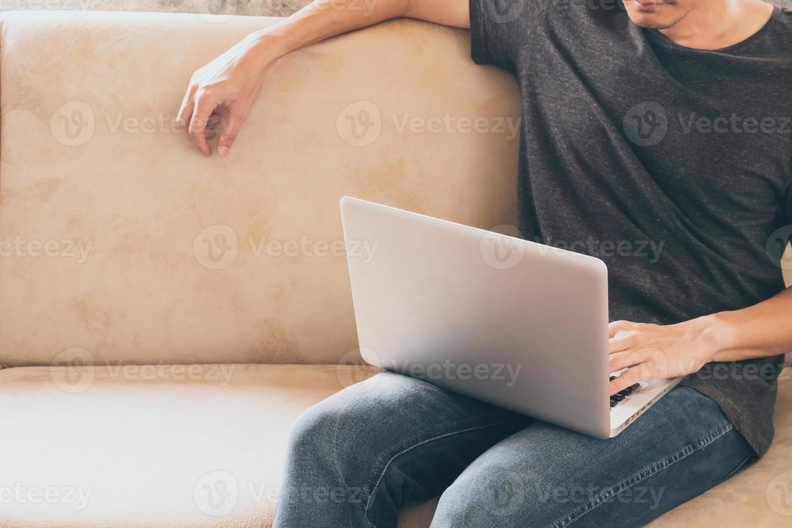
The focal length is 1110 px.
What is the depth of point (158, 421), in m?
1.59
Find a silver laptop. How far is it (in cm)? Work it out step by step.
Position in the image: (488, 317)
Opposite edges: (345, 239), (657, 401)
Size in pixels = √((657 − 345)² + (401 − 239)²) = 352 px
Real size ≈ 41.0 cm
Depth = focal length × real size ÷ size in pixels = 1110 × 41.0 ÷ 352 = 129.3 cm
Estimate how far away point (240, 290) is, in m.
1.77
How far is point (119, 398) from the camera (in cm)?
167.0
